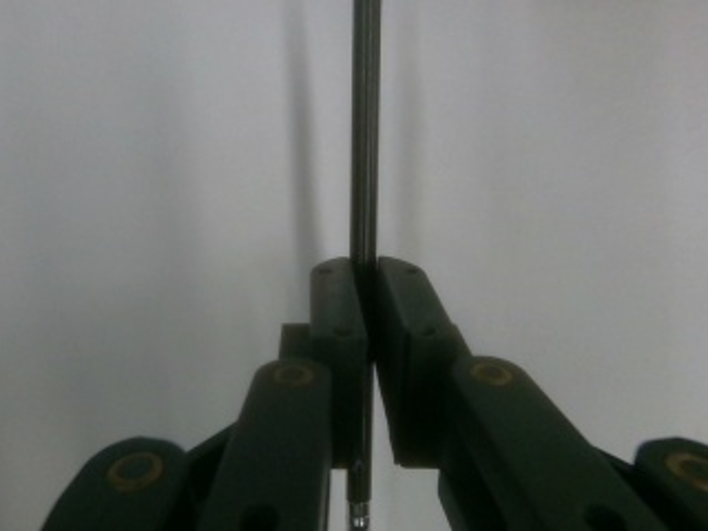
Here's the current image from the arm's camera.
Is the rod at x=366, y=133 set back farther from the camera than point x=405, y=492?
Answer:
no
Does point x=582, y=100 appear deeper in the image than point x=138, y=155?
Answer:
yes
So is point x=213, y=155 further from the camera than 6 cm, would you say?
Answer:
yes
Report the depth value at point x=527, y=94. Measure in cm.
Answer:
15 cm
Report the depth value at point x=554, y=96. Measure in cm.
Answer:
15 cm
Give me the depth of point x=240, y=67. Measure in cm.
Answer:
13 cm
